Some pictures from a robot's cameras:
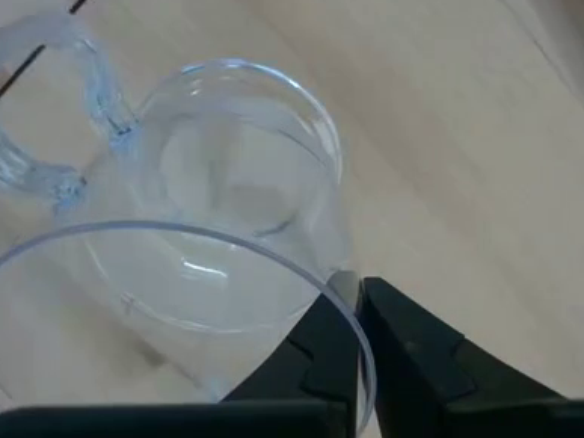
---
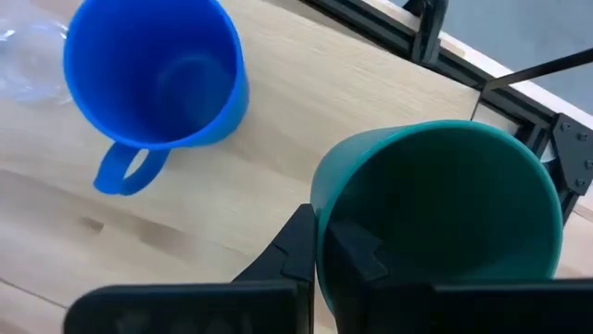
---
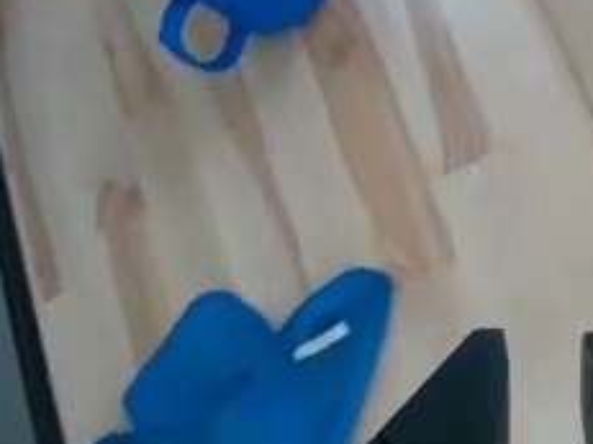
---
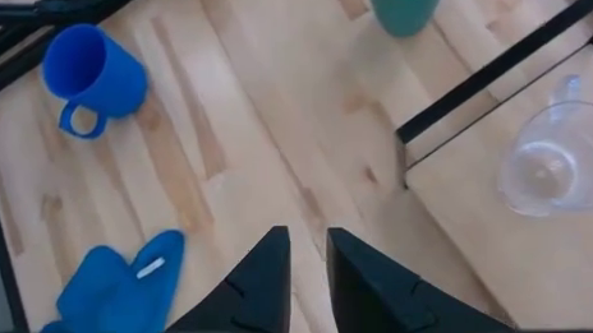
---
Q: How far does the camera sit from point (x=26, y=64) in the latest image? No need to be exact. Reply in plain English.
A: Looking through the camera, point (x=26, y=64) in the latest image is about 57 centimetres away.
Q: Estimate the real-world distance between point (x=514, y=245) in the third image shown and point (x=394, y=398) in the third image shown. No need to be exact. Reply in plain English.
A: The distance of point (x=514, y=245) in the third image shown from point (x=394, y=398) in the third image shown is about 11 centimetres.
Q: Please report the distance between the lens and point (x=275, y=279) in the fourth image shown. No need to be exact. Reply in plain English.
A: The estimated depth of point (x=275, y=279) in the fourth image shown from the camera is 7 centimetres.
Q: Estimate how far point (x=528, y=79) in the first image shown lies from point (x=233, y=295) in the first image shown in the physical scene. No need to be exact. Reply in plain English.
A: The distance of point (x=233, y=295) in the first image shown from point (x=528, y=79) in the first image shown is about 14 centimetres.
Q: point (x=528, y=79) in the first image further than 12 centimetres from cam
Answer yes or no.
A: Yes.
